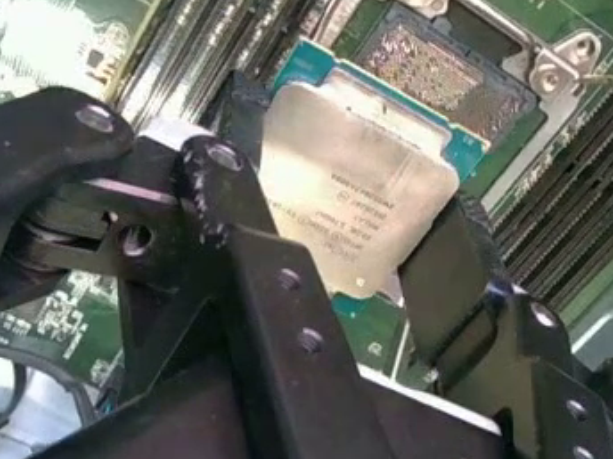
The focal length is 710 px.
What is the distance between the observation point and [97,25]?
0.198 metres

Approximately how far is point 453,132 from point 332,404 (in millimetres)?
86

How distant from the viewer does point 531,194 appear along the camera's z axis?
222 millimetres

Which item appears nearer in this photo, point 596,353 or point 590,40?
point 590,40

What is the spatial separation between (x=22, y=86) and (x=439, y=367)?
14.8 centimetres

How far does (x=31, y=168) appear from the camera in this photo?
9.0 cm

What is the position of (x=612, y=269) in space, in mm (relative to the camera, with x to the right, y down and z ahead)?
(101, 13, 235)

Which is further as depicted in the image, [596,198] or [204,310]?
[596,198]

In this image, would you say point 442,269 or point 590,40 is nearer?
point 442,269

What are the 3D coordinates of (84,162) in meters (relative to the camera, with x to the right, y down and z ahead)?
(-0.031, -0.009, 0.098)

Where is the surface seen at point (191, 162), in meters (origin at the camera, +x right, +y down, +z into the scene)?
(-0.018, -0.011, 0.111)

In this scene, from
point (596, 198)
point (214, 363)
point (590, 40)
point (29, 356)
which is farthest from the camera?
point (29, 356)

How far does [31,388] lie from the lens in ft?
0.914

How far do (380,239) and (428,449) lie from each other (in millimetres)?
73

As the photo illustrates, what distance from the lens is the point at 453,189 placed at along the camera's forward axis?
0.148 m

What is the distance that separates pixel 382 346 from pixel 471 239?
0.118 m

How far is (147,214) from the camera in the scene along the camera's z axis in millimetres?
106

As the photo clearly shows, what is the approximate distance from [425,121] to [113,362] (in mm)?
163

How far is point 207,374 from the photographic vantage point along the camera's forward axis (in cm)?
7.9

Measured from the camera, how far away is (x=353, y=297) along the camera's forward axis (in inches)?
6.57

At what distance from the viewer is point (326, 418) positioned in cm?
7.1

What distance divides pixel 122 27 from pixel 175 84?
0.071 feet

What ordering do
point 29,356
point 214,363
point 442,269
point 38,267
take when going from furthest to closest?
1. point 29,356
2. point 442,269
3. point 38,267
4. point 214,363
